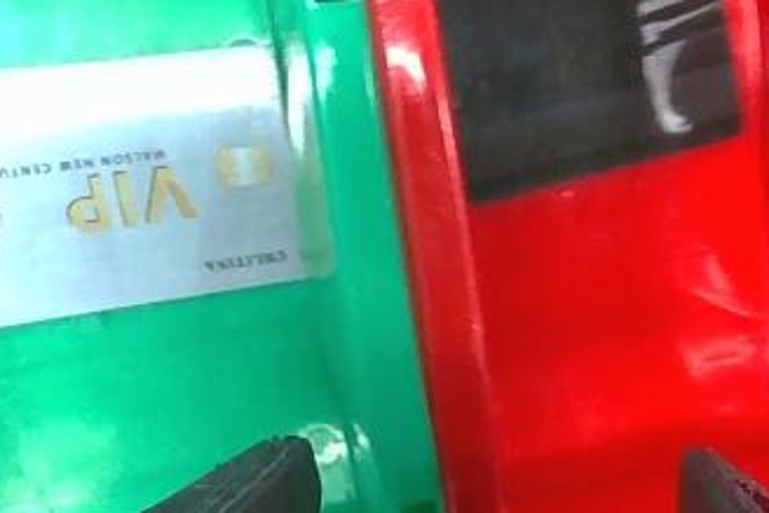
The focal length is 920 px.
the silver credit card ahead of fingertips along the tool axis	7.4 centimetres
required lateral move for the silver credit card	Left
